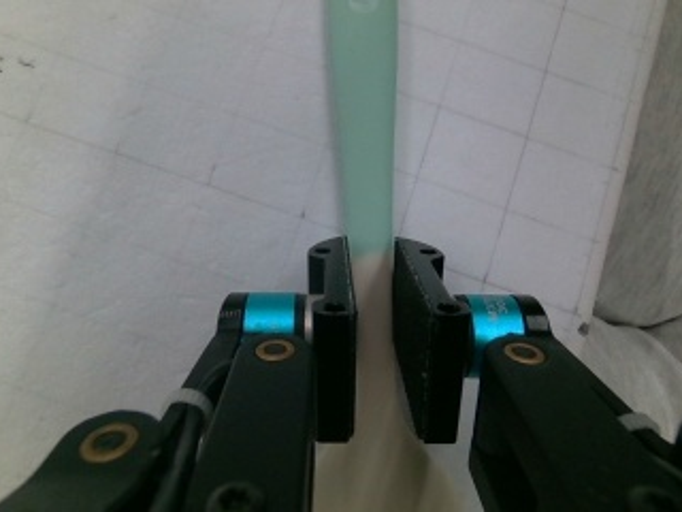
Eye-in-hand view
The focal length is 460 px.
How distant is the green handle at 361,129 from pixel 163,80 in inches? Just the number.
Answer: 2.1
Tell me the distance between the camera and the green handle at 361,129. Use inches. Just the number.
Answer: 4.7
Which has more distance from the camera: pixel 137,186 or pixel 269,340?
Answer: pixel 137,186
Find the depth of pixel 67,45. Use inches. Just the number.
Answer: 4.6
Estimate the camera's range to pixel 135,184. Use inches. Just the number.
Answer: 4.4
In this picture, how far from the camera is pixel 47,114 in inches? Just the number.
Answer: 4.5
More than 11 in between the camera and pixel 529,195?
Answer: Nope
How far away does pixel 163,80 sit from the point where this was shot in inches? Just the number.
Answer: 4.6
